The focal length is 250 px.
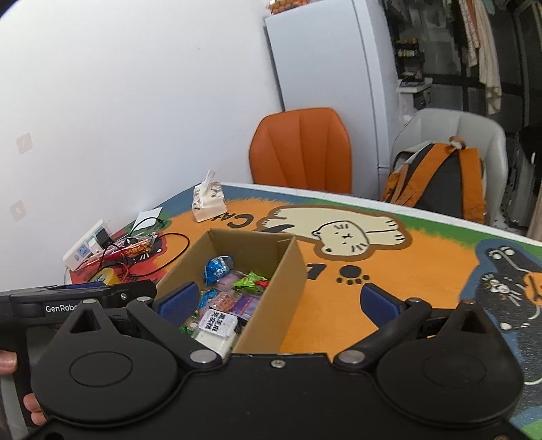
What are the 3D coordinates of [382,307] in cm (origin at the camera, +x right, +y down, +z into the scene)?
(4.8, 3.8, 10.4)

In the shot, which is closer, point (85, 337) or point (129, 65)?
point (85, 337)

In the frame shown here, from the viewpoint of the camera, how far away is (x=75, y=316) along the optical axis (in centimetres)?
6.3

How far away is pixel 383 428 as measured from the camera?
0.033 m

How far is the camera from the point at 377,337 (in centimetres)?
6.4

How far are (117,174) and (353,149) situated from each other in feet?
3.340

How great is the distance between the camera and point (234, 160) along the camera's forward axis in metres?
1.116

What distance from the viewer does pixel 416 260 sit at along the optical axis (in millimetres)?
384

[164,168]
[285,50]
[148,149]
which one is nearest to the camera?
[148,149]

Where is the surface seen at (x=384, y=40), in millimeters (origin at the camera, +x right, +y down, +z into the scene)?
(533, -909, 929)

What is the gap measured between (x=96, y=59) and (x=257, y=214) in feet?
2.526

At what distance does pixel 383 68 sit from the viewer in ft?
2.973

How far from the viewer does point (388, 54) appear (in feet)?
3.247

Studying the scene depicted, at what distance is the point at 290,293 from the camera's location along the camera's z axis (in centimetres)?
31.6

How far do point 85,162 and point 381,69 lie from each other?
3.959 ft

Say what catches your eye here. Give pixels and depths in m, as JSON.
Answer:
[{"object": "box", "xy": [281, 267], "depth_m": 0.295}]

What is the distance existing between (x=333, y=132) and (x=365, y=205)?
23.73 inches

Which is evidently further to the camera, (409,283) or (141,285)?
(409,283)
